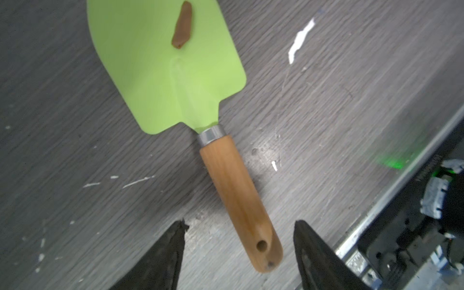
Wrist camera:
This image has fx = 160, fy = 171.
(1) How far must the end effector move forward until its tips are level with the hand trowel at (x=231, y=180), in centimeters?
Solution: 1.0 cm
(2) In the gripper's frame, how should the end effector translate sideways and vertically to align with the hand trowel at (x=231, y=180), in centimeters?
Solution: left 0.3 cm / up 2.7 cm
